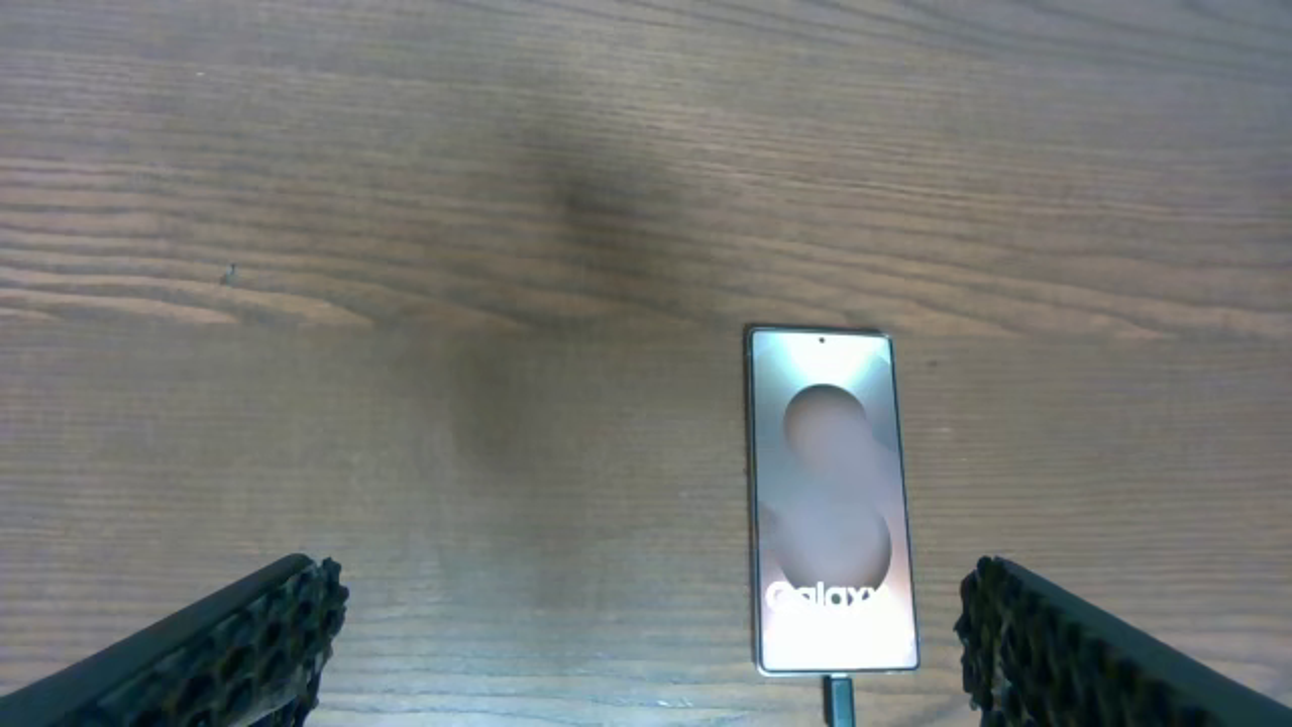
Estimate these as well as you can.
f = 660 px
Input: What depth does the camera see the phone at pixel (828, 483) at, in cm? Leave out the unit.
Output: 31.8
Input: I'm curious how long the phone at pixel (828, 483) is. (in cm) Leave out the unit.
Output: 16.2
